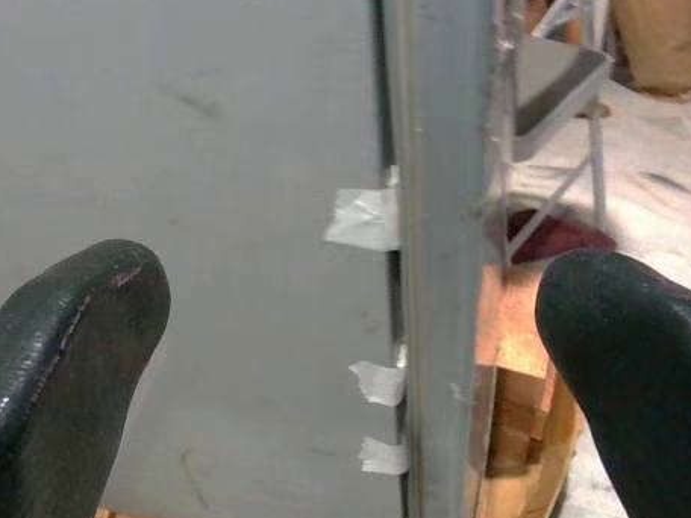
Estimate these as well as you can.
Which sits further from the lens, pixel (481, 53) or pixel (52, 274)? pixel (481, 53)
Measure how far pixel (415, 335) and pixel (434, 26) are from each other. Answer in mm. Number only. 200
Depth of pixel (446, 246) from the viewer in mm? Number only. 337
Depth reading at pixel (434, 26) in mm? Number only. 255
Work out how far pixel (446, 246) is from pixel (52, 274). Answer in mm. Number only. 274
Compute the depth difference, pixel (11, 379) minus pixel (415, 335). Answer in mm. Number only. -333
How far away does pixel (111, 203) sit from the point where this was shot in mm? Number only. 393
